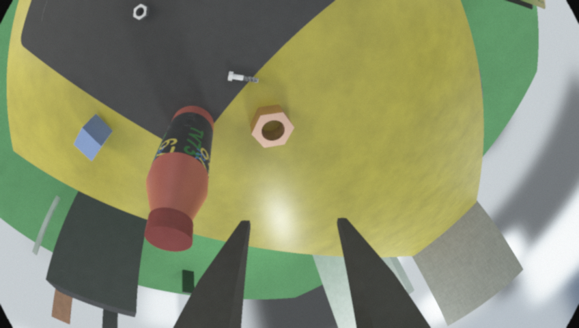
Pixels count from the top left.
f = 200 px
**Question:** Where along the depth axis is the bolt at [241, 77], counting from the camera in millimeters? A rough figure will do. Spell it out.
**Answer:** One hundred seventy millimetres

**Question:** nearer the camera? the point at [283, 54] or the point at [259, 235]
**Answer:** The point at [283, 54]

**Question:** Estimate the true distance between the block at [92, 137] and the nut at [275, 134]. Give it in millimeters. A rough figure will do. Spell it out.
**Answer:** Two hundred four millimetres

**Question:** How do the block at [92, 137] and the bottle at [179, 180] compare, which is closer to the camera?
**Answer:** The bottle

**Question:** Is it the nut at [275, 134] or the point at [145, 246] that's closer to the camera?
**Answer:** The nut at [275, 134]

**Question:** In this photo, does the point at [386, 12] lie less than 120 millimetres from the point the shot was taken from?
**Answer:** No

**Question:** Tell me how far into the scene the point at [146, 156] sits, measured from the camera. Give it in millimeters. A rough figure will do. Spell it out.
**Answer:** One hundred ninety-eight millimetres

